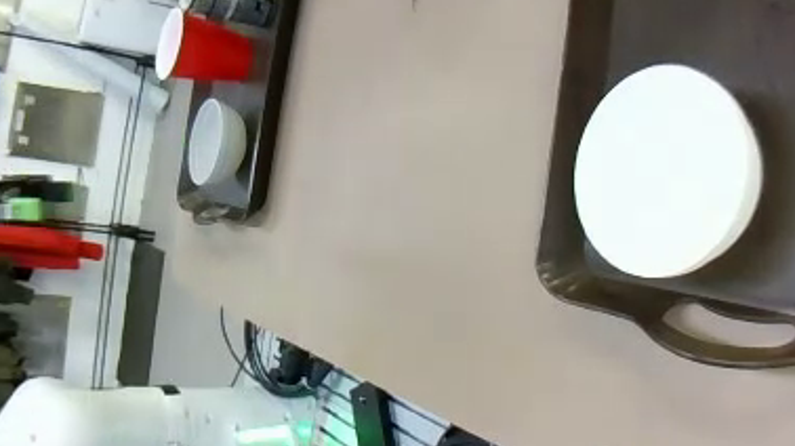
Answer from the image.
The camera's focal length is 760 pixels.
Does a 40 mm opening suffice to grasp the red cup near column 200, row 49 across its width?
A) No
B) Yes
A

